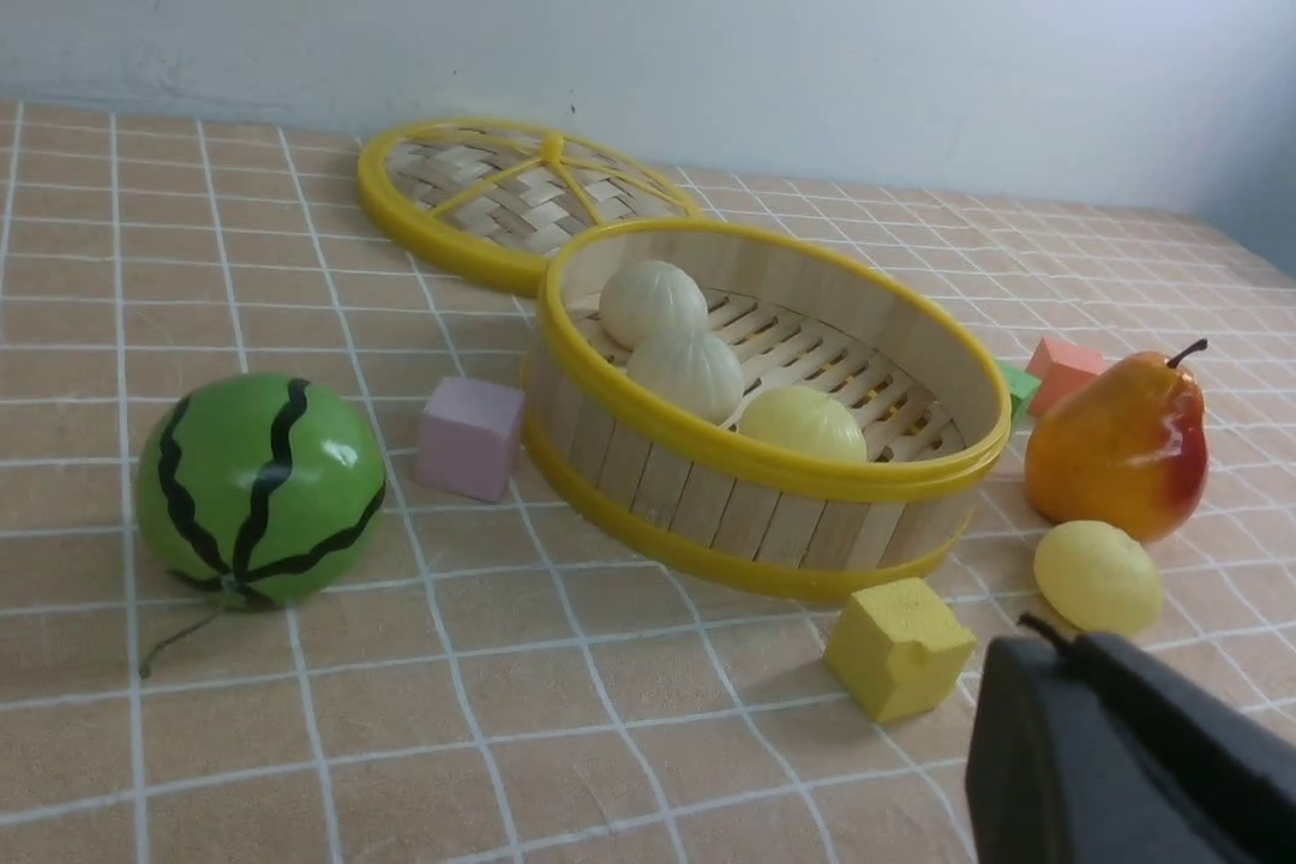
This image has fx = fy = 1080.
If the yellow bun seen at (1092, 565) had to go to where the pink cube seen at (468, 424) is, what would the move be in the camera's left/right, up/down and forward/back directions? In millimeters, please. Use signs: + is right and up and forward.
-256, 59, -33
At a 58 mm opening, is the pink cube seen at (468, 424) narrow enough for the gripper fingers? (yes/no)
yes
